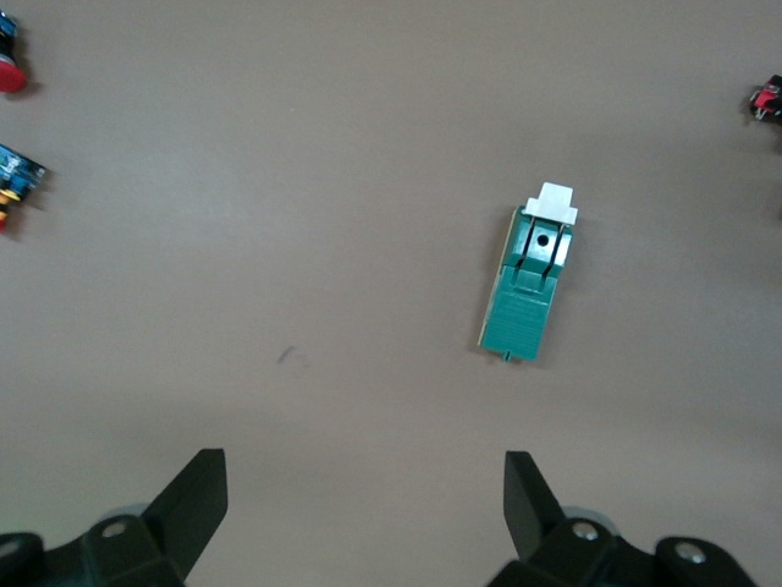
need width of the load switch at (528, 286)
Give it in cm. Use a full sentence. The physical width of the load switch at (528, 286) comes out to 4.6 cm.
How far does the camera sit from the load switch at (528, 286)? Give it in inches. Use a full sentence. The load switch at (528, 286) lies at roughly 14.5 in from the camera.
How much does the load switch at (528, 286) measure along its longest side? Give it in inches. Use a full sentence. Based on the photo, the length of the load switch at (528, 286) is estimated at 5.5 in.
